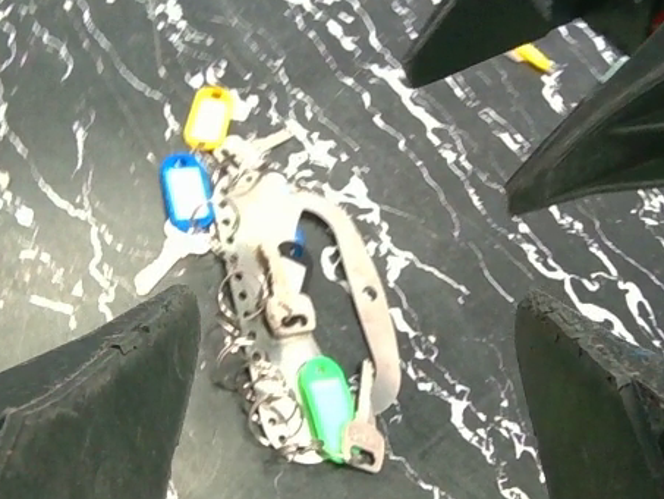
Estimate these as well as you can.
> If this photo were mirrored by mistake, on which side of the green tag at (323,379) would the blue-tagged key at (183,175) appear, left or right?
right
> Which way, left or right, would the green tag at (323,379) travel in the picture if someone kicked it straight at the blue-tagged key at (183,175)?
left
